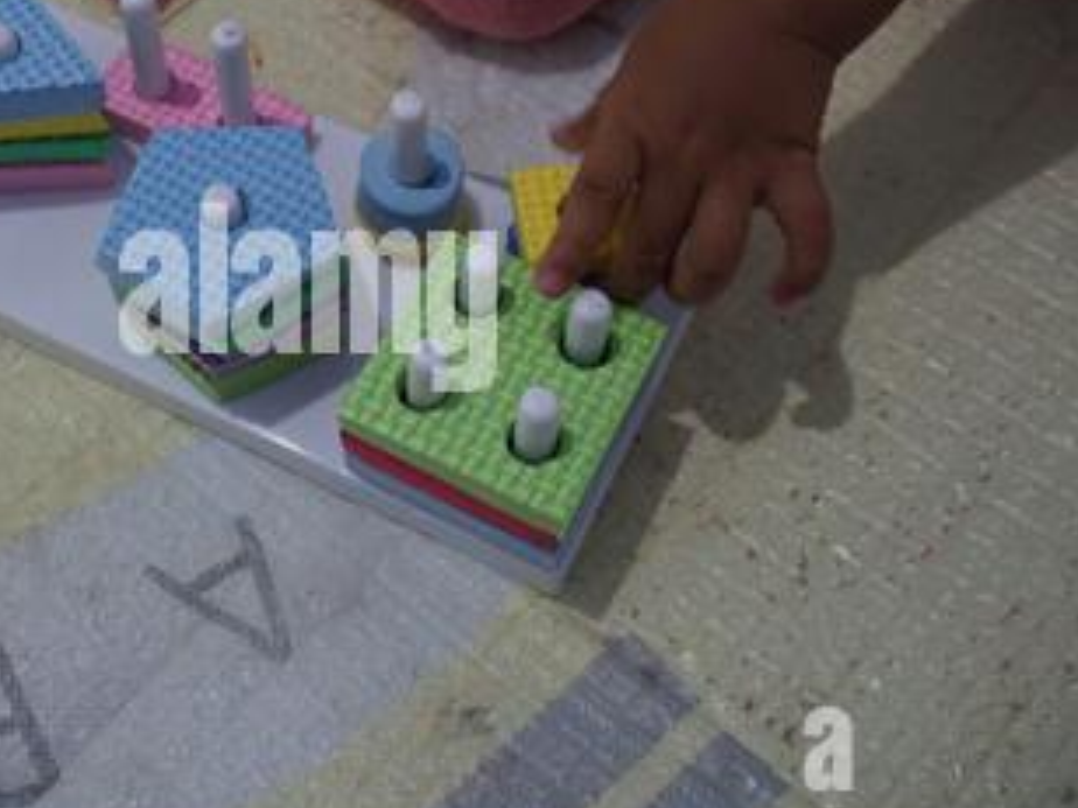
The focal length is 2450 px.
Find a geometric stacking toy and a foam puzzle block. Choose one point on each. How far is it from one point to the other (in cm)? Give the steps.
Geometric stacking toy: pixel (285, 393), depth: about 74.4 cm
Foam puzzle block: pixel (491, 410), depth: about 69.6 cm
Difference across the image: about 5.9 cm
Depth difference = 74.4 - 69.6 = 4.8 cm
Distance = sqrt(difference across the image^2 + depth difference^2) = sqrt(5.9^2 + 4.8^2) = 7.6 cm
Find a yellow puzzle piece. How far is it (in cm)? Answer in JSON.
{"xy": [547, 211], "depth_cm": 72.3}
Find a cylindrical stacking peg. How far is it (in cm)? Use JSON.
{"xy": [145, 43], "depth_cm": 75.1}
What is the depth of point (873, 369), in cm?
75.5
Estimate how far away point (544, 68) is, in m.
0.820
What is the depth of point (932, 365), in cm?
75.4
